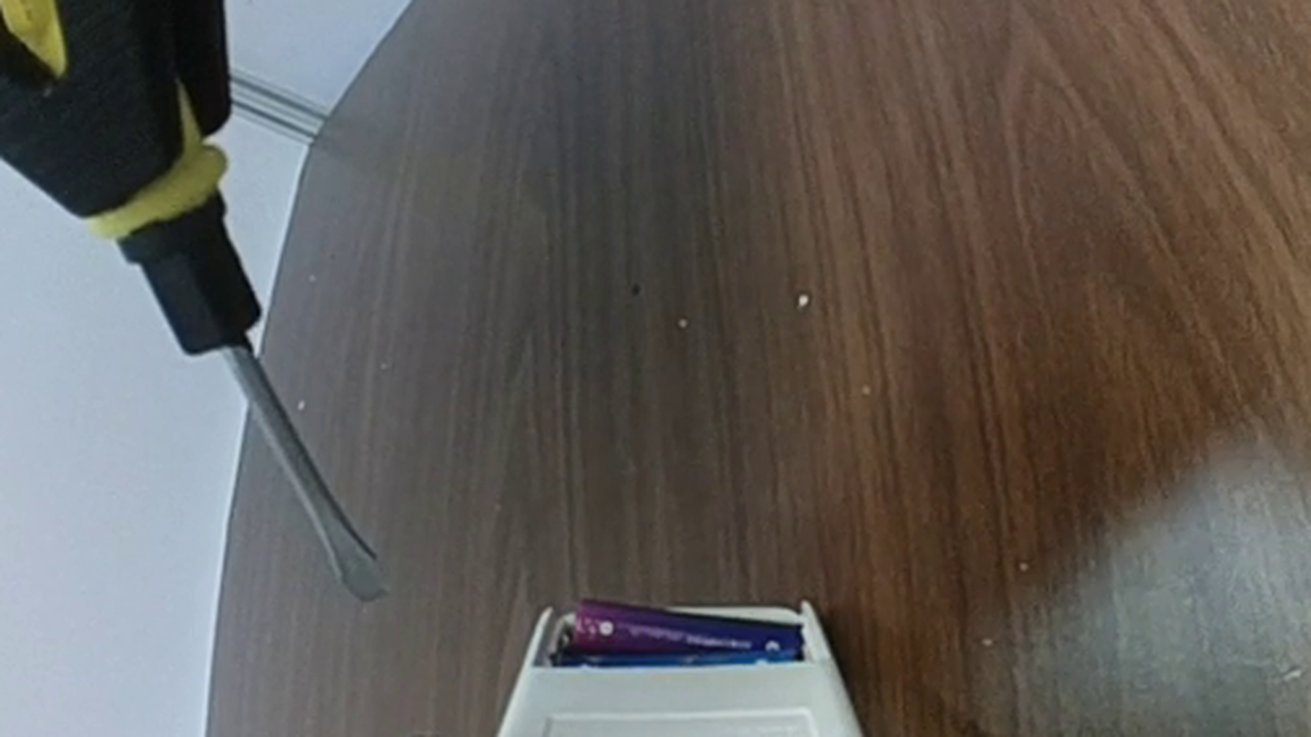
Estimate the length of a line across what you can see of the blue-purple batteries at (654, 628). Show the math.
True span ≈ 4.1 cm
Opposite edges: (575, 627), (801, 630)
Apparent span = √((801 - 575)² + (630 - 627)²) = 226 px
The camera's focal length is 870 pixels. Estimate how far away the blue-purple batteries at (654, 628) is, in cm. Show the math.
Distance from the camera = focal length · true span / apparent span = 870 · 4.1 / 226 = 15.8 cm
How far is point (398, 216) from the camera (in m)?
0.46
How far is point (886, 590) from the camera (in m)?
0.16
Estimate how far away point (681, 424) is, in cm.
21.8
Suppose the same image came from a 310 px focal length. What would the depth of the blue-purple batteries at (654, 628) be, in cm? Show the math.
Distance from the camera = focal length · true span / apparent span = 310 · 4.1 / 226 = 5.6 cm
